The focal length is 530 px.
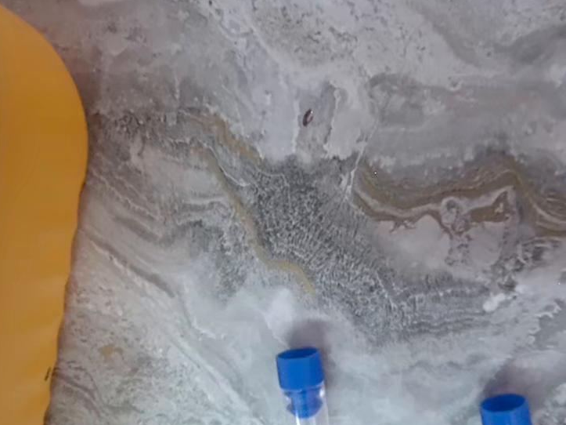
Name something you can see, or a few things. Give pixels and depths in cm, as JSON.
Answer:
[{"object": "desk", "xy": [459, 78], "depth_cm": 17.2}]

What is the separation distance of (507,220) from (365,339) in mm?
60

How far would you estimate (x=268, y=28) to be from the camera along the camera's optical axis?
18.4cm

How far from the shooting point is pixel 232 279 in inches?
7.34

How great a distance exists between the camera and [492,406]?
161 mm

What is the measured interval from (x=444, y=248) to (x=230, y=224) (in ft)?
0.241

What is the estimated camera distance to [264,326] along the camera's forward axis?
7.25 inches

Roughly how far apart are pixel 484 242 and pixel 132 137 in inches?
4.92

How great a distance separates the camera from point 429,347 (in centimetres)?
17.3

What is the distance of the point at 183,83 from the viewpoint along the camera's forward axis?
189mm

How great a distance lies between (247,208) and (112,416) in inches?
3.57

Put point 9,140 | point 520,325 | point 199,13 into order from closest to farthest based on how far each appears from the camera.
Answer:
point 9,140 → point 520,325 → point 199,13

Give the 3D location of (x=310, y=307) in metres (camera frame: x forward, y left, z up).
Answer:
(0.181, -0.010, -0.032)

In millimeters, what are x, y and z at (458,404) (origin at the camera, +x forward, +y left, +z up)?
(171, -61, -62)

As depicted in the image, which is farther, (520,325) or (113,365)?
(113,365)

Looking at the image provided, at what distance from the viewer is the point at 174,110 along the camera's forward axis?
0.623 feet

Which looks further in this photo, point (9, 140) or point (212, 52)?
point (212, 52)

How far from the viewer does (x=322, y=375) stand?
0.171m
